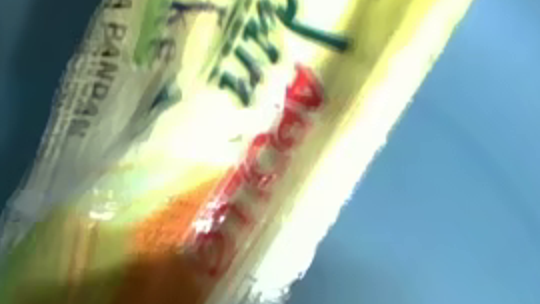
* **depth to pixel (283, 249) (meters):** 0.083
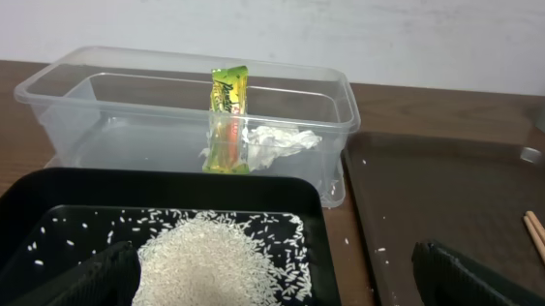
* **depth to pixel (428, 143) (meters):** 0.445
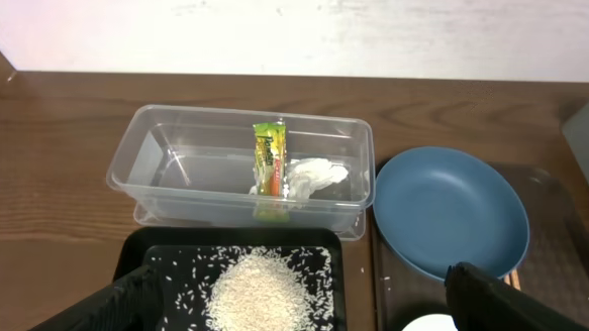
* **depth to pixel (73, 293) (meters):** 0.412
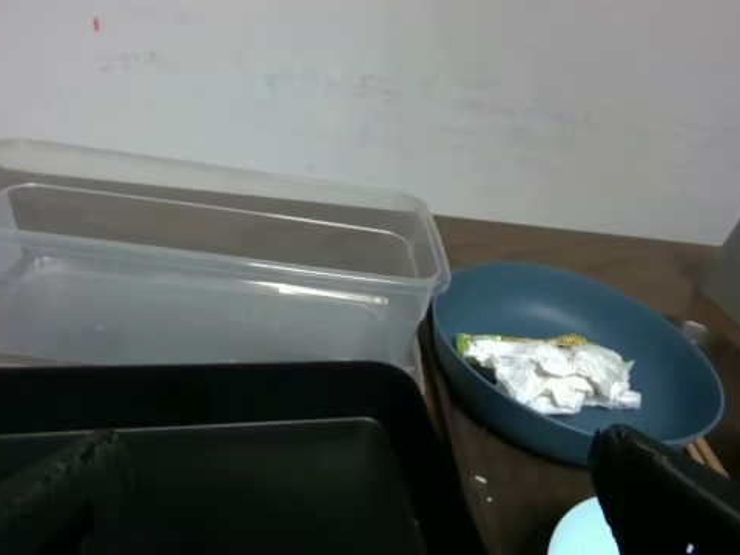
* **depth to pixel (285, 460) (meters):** 0.285
